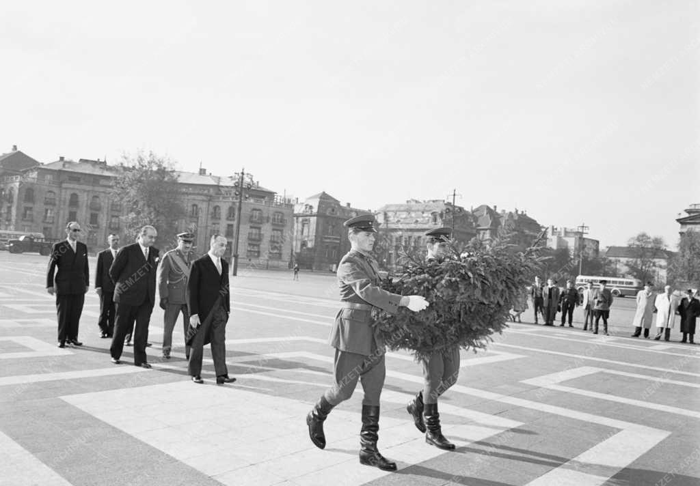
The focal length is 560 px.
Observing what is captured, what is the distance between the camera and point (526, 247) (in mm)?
5035

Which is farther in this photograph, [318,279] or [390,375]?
[318,279]

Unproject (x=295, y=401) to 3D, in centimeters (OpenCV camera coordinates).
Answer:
(-61, 177, 627)

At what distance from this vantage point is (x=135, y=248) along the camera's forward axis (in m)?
8.11

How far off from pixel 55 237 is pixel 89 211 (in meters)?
6.05

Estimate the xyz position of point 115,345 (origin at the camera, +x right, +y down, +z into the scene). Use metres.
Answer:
(-3.25, 1.43, 7.78)

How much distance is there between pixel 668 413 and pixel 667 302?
40.1 ft

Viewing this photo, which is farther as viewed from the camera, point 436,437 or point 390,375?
point 390,375

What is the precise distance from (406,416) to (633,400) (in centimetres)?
362

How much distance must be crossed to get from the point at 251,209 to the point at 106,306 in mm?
67662

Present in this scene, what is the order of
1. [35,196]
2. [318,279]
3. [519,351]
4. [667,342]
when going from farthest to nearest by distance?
[35,196] → [318,279] → [667,342] → [519,351]

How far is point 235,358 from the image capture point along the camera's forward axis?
28.6ft

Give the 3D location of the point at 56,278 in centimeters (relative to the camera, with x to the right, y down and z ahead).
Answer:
(-470, 57, 897)

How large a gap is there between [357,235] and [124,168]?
57.9m

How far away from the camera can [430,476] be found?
424 cm

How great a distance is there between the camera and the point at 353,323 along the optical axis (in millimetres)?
4695

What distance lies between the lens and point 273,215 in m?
78.6

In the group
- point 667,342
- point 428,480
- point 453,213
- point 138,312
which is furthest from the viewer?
point 453,213

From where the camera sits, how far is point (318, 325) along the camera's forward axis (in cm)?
1371

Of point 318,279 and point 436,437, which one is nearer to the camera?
point 436,437

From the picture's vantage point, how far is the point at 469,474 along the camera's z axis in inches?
171

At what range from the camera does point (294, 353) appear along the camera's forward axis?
9.48 meters

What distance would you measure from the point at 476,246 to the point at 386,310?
1020mm
